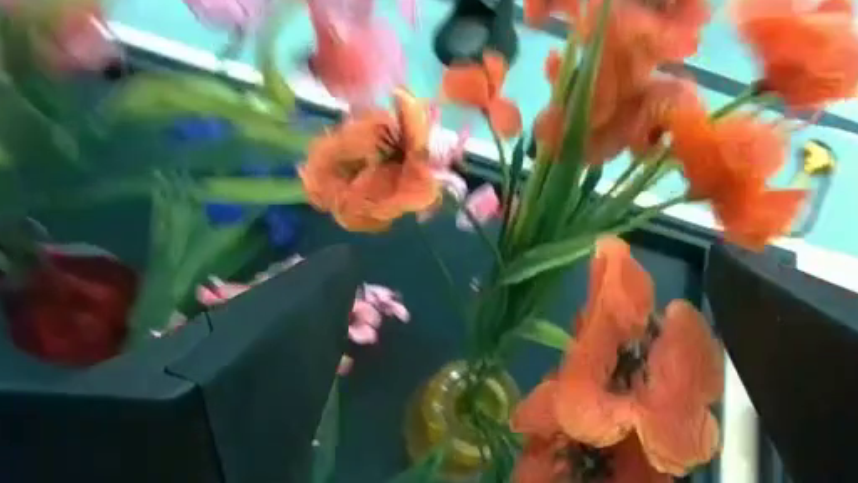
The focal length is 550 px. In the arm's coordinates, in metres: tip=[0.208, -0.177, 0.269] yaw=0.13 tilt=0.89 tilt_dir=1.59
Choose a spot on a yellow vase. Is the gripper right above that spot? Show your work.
Yellow vase: pixel (454, 416)
Spot straight below the gripper: (465, 400)
Offset right in the image ≈ -0.004 m
Offset up in the image ≈ -0.007 m
Image right, in the arm's axes = (cos(yaw), sin(yaw)) = (cos(0.13), sin(0.13)) = (0.992, 0.130)
Image up, in the arm's axes = (-sin(yaw), cos(yaw)) = (-0.130, 0.992)
Move = offset right × image right + offset up × image up = -0.004 × (0.992, 0.130) + (-0.007) × (-0.130, 0.992) = (-0.003, -0.007) m
Goal = tip + move = (0.208, -0.177) + (-0.003, -0.007) = (0.205, -0.184) m
Length of the move = √((-0.003)² + (-0.007)²) = 0.008 m
Lined up (within 0.02 m)? 0.008 < 0.02, so yes
